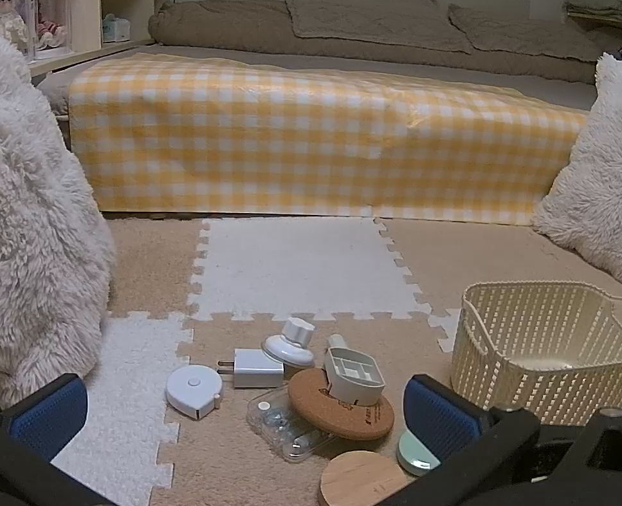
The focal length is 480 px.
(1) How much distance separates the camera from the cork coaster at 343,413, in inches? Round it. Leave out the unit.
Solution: 15
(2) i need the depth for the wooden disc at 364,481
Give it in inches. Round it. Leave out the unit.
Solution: 14
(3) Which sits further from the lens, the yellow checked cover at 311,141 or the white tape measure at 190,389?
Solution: yellow checked cover
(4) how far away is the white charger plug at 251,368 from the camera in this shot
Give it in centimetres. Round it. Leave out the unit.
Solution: 43
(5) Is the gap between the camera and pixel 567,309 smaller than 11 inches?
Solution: No
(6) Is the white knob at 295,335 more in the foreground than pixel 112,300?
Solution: Yes
